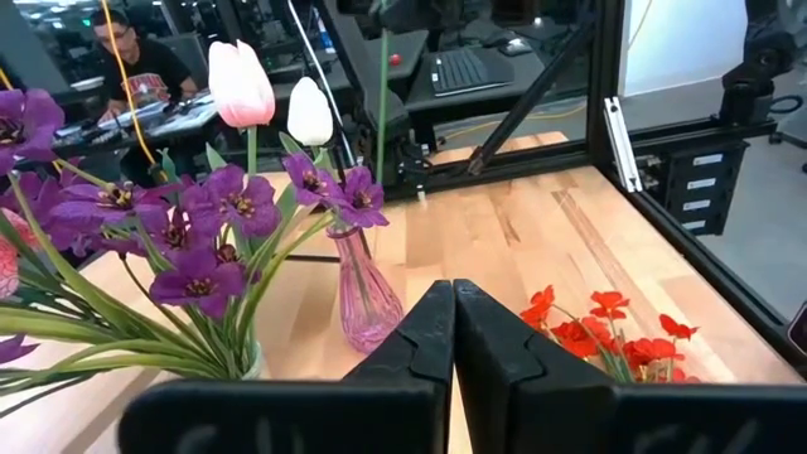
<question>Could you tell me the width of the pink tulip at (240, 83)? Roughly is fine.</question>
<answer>3 cm</answer>
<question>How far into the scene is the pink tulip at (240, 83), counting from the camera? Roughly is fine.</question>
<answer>22 cm</answer>
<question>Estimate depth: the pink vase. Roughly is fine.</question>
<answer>42 cm</answer>
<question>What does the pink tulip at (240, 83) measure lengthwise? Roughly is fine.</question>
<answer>4 cm</answer>
